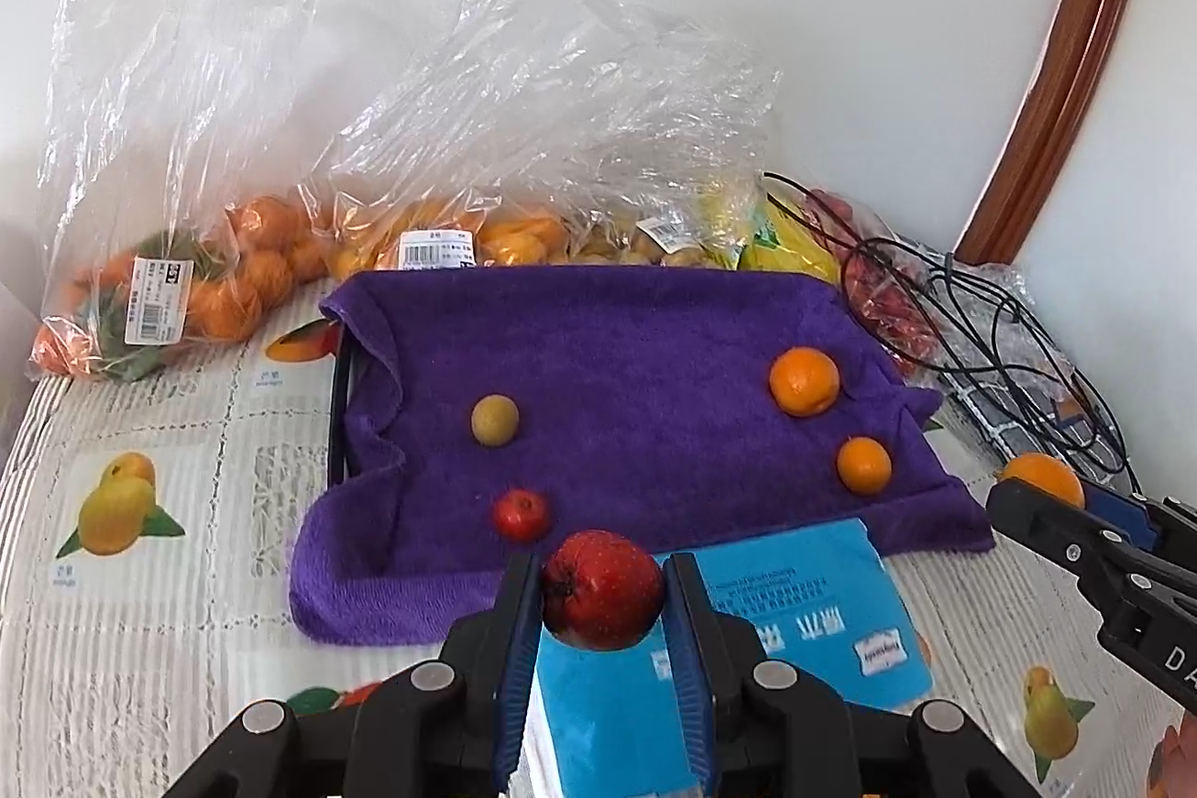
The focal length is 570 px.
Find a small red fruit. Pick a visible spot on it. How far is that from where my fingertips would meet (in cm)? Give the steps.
Where the fingertips would meet: at (599, 573), depth ≈ 13.1 cm
Small red fruit: at (521, 513), depth ≈ 24.3 cm
Ahead = object depth − fingertip depth = 24.3 − 13.1 = 11.2 cm
Right of the fingertips ≈ -3.4 cm
Down from the fingertips ≈ 0.3 cm
Straight-line distance = √(ahead² + right² + down²) = √(11.2² + (-3.4)² + 0.3²) = 11.7 cm
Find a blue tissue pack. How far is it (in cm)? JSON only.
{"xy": [824, 596], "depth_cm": 19.6}
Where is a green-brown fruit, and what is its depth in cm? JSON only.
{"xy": [495, 421], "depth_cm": 27.5}
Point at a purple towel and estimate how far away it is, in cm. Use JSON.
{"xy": [610, 378], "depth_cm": 33.5}
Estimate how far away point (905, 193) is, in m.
0.534
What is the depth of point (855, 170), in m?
0.498
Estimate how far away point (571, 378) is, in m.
0.329
